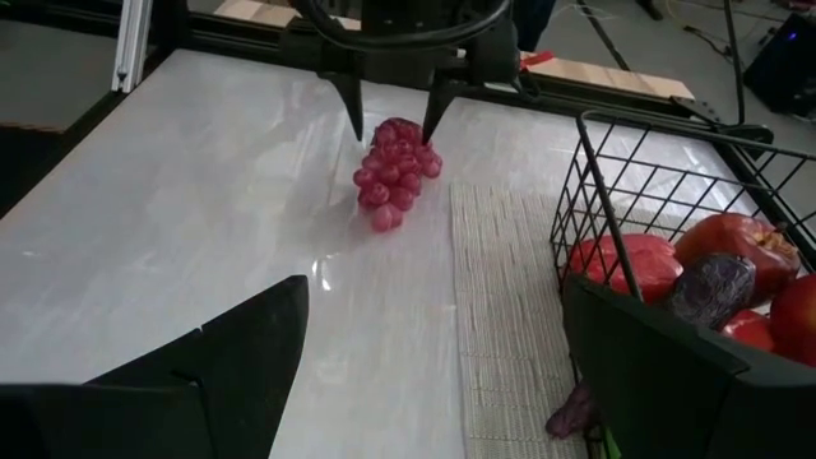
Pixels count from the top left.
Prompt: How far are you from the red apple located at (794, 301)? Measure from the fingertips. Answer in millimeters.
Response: 286 mm

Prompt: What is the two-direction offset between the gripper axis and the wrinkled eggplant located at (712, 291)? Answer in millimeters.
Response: Right: 175 mm, down: 66 mm

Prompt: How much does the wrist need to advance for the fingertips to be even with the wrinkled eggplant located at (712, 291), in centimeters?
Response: 12 cm

